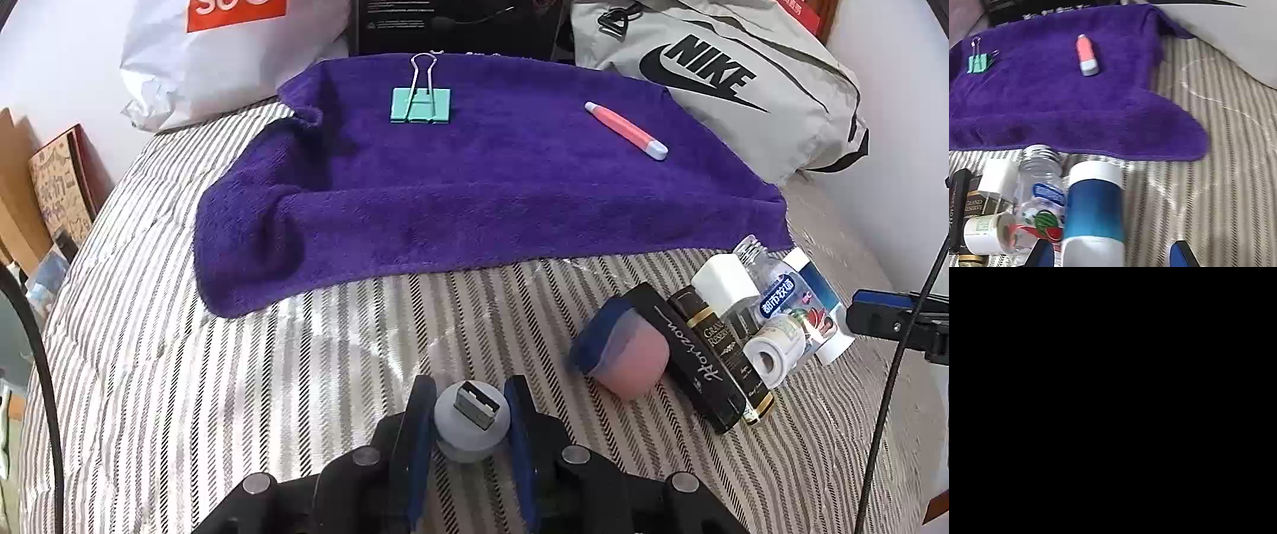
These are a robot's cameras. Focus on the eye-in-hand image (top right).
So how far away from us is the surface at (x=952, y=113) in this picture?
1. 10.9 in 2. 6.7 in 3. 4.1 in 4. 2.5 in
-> 1. 10.9 in
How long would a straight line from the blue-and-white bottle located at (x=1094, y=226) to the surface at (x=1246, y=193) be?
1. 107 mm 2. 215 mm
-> 1. 107 mm
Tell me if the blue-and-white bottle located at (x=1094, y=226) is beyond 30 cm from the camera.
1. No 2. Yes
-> 1. No
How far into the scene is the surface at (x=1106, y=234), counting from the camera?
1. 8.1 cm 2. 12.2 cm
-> 2. 12.2 cm
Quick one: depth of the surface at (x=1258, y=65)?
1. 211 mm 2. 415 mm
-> 1. 211 mm
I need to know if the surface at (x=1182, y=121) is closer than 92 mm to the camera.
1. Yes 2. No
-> 2. No
